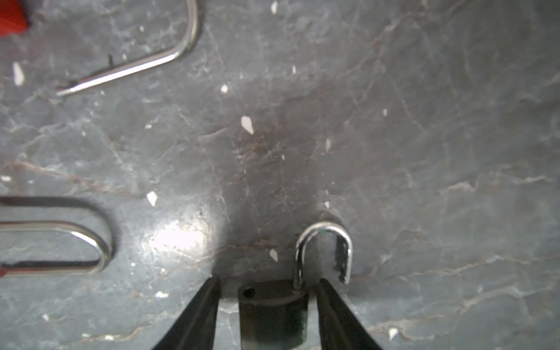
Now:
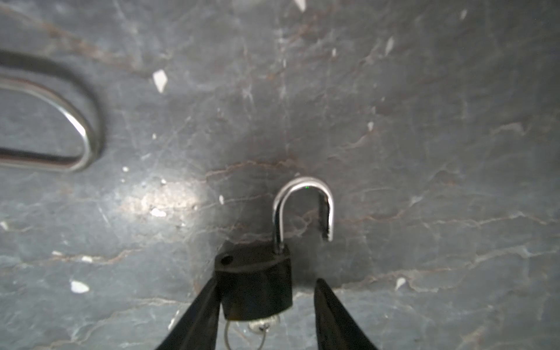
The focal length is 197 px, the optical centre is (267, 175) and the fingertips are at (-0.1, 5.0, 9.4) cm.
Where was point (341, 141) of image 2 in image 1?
[304, 220]
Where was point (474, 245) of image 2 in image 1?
[459, 291]
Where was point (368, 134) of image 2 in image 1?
[327, 211]
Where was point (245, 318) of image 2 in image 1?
out of view
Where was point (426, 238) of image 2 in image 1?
[407, 290]
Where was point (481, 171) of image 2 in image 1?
[443, 226]
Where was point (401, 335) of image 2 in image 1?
out of view
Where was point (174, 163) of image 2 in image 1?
[170, 255]
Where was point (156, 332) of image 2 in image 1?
out of view
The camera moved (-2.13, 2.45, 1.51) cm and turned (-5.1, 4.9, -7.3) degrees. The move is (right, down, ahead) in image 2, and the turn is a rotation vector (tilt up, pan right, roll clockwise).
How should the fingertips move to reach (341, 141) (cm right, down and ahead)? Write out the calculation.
Same point in image 1: (304, 220)
Lens distortion: small, but non-square pixels can throw off triangulation
Depth by eye ≈ 7.6 cm
Right of the camera = (x - centre x) · depth / focal length = (341 - 267) · 7.6 / 197 = 2.9 cm
Down from the camera = (y - centre y) · depth / focal length = (141 - 175) · 7.6 / 197 = -1.3 cm
Offset = (right, down, depth) - fingertips = (2.9, -1.3, 7.6) - (-0.1, 5.0, 9.4) = (3.0, -6.3, -1.8) cm
Between the fingers? no
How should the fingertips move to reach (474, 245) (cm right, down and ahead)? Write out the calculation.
Same point in image 1: (459, 291)
Lens distortion: small
Corrected for the turn = (459, 291) rotated by (5.1, -4.9, 7.3) degrees = (408, 281)
Disparity in x = 408 - 474 = -66 px
Pixels from centre = 408 - 267 = 141 px
Depth = (focal length · move right - pixels from centre · move ahead) / disparity = (197 · (-2.13) - 141 · 1.51) / (-66) = (-419.61 - 212.91) / (-66) = -632.52 / (-66) = 9.6 cm
Right of the camera ≈ 10.1 cm
Down from the camera ≈ 3.2 cm
Offset = (right, down, depth) - fingertips = (10.1, 3.2, 9.6) - (-0.1, 5.0, 9.4) = (10.2, -1.8, 0.2) cm
Between the fingers? no
